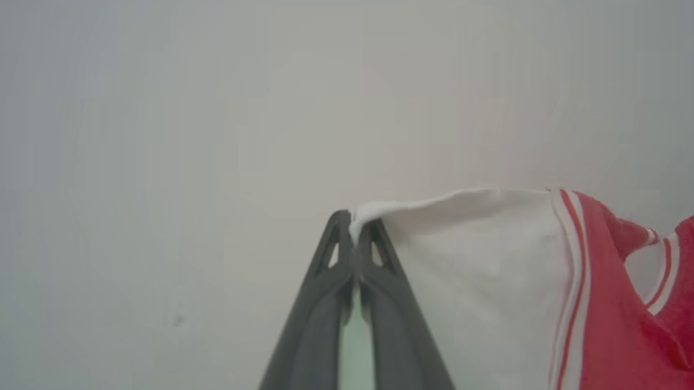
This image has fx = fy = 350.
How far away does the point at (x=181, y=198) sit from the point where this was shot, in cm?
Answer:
~27.0 centimetres
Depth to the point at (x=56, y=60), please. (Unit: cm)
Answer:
~28.8 centimetres
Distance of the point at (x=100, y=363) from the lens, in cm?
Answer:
~29.3 centimetres
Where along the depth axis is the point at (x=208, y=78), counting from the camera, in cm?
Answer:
~30.3 centimetres
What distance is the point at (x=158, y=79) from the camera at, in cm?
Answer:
~29.9 centimetres
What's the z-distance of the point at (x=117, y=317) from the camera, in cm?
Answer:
~28.2 centimetres
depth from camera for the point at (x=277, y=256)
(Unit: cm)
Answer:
~28.2 centimetres
